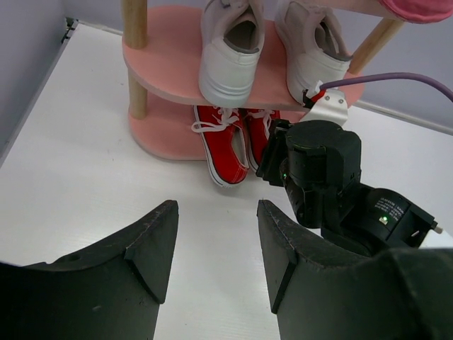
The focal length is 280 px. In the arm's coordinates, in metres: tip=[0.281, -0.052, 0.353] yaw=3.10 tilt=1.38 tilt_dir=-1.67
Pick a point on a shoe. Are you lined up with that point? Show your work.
Shoe: pixel (231, 23)
Where the gripper would land if lowered straight down: (167, 280)
Offset right in the image ≈ 0.029 m
Offset up in the image ≈ 0.259 m
Image right, in the arm's axes = (cos(yaw), sin(yaw)) = (cos(3.10), sin(3.10)) = (-0.999, 0.042)
Image up, in the arm's axes = (-sin(yaw), cos(yaw)) = (-0.042, -0.999)
Move = offset right × image right + offset up × image up = 0.029 × (-0.999, 0.042) + 0.259 × (-0.042, -0.999) = (-0.040, -0.258) m
Target = tip + move = (0.281, -0.052) + (-0.040, -0.258) = (0.241, -0.310) m
Length of the move = √((-0.040)² + (-0.258)²) = 0.261 m
Lined up (within 0.02 m)? 0.261 ≥ 0.02, so no
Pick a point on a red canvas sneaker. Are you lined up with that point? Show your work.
Red canvas sneaker: pixel (258, 120)
Where the gripper would land if lowered straight down: (167, 280)
Offset right in the image ≈ 0.131 m
Offset up in the image ≈ 0.268 m
Image right, in the arm's axes = (cos(yaw), sin(yaw)) = (cos(3.10), sin(3.10)) = (-0.999, 0.042)
Image up, in the arm's axes = (-sin(yaw), cos(yaw)) = (-0.042, -0.999)
Move = offset right × image right + offset up × image up = 0.131 × (-0.999, 0.042) + 0.268 × (-0.042, -0.999) = (-0.142, -0.262) m
Target = tip + move = (0.281, -0.052) + (-0.142, -0.262) = (0.139, -0.314) m
Length of the move = √((-0.142)² + (-0.262)²) = 0.298 m
Lined up (within 0.02 m)? 0.298 ≥ 0.02, so no
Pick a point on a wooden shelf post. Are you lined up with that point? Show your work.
Wooden shelf post: pixel (387, 27)
Where the gripper would land if lowered straight down: (167, 280)
Offset right in the image ≈ 0.254 m
Offset up in the image ≈ 0.309 m
Image right, in the arm's axes = (cos(yaw), sin(yaw)) = (cos(3.10), sin(3.10)) = (-0.999, 0.042)
Image up, in the arm's axes = (-sin(yaw), cos(yaw)) = (-0.042, -0.999)
Move = offset right × image right + offset up × image up = 0.254 × (-0.999, 0.042) + 0.309 × (-0.042, -0.999) = (-0.267, -0.298) m
Target = tip + move = (0.281, -0.052) + (-0.267, -0.298) = (0.014, -0.350) m
Length of the move = √((-0.267)² + (-0.298)²) = 0.400 m
Lined up (within 0.02 m)? 0.400 ≥ 0.02, so no
